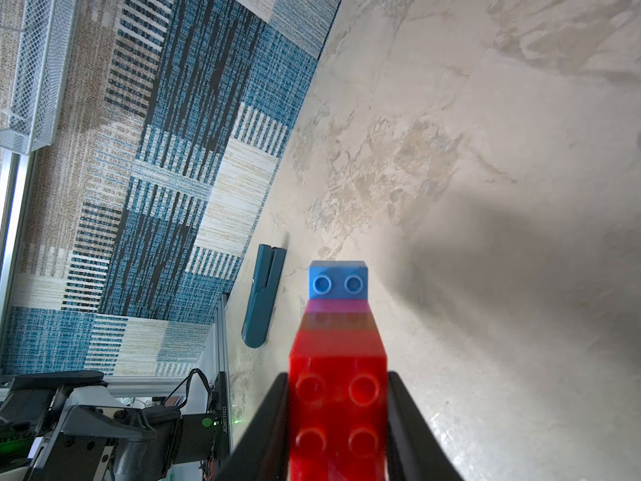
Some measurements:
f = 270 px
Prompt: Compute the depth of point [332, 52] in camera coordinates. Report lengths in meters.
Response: 0.461m

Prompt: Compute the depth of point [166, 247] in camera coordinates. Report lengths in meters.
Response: 0.645m

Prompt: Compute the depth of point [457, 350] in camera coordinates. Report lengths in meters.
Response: 0.157m

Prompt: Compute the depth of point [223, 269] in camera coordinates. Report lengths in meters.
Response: 0.713m

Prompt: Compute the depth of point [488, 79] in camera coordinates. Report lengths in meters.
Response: 0.182m

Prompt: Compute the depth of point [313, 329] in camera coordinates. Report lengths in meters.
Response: 0.104m

